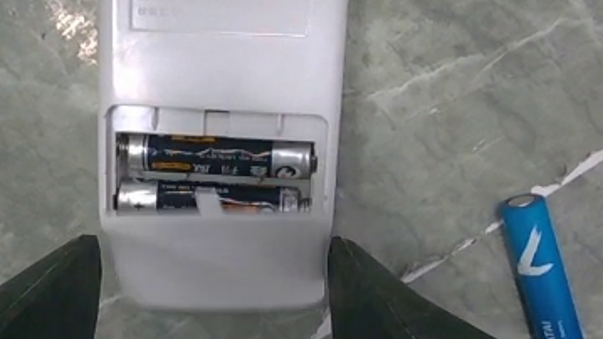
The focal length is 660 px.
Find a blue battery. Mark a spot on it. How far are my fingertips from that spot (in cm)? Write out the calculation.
Where the fingertips would meet: at (210, 253), depth: about 14.9 cm
Blue battery: at (526, 215), depth: about 15.1 cm
Forward = object depth - fingertip depth = 15.1 - 14.9 = 0.2 cm
Right of the fingertips: about 7.2 cm
Down from the fingertips: about -0.8 cm
Straight-line distance = sqrt(forward^2 + right^2 + down^2) = sqrt(0.2^2 + 7.2^2 + (-0.8)^2) = 7.2 cm
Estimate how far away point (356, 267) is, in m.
0.120
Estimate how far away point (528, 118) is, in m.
0.156
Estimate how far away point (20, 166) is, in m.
0.169
